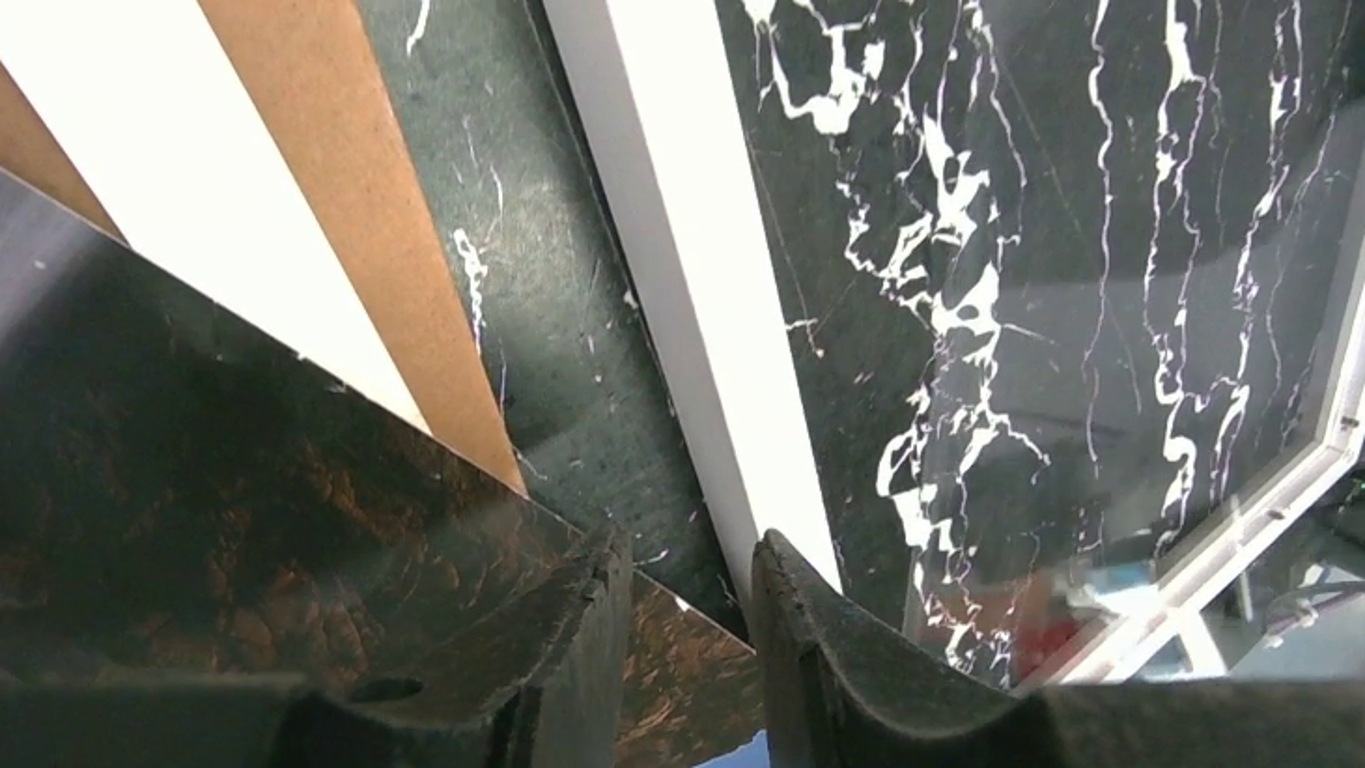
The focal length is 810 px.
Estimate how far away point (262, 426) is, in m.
0.14
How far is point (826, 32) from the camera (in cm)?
17.4
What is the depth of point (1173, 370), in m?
0.32
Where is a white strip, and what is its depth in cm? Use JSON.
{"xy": [107, 47], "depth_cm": 11.0}
